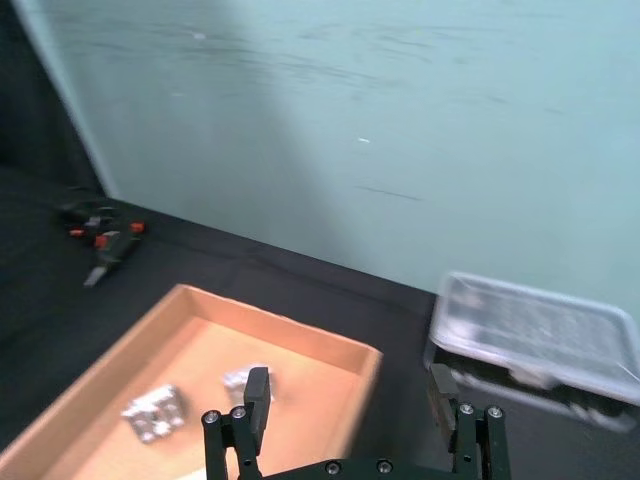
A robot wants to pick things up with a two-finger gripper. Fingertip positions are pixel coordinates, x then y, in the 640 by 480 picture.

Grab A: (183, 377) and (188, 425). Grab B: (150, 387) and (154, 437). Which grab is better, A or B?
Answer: B

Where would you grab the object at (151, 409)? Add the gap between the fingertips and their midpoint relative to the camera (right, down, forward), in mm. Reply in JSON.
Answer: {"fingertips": [[151, 388], [155, 435]], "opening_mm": 43, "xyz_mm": [-132, 136, 312]}

